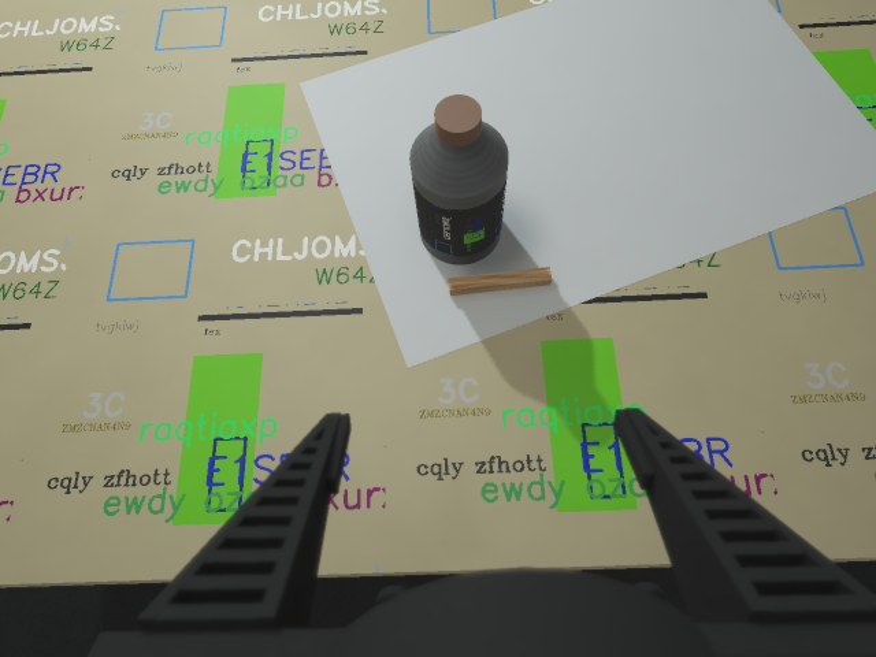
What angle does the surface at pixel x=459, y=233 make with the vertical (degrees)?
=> 0°
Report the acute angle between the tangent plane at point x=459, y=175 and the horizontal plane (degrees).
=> 52°
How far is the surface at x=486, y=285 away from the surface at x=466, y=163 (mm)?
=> 112 mm
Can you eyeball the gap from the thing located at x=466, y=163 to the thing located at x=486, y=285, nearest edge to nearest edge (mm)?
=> 16 mm
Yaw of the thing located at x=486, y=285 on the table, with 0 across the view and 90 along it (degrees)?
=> 6°
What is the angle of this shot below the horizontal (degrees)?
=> 69°
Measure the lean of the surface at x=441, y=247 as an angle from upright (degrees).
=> 0°
